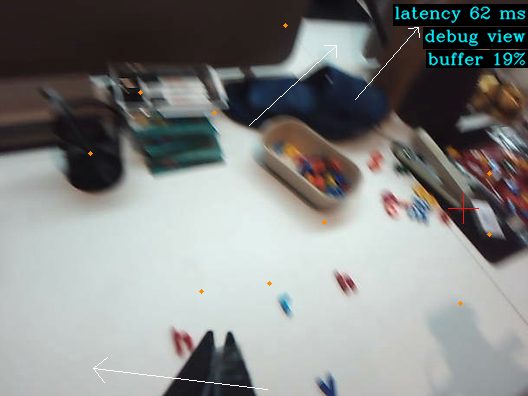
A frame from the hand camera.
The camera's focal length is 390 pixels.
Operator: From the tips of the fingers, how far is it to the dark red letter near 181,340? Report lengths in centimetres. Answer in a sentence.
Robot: The dark red letter near 181,340 is located 42.3 centimeters from the end effector's fingertips.
